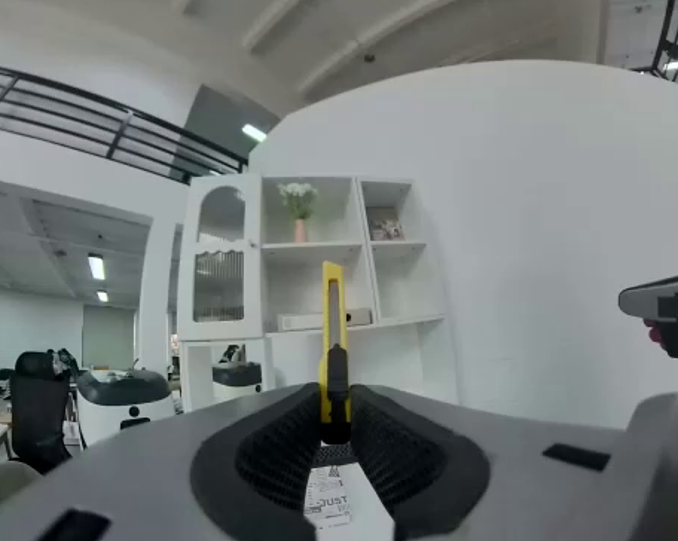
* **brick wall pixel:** not in view
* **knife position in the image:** (x=330, y=323)
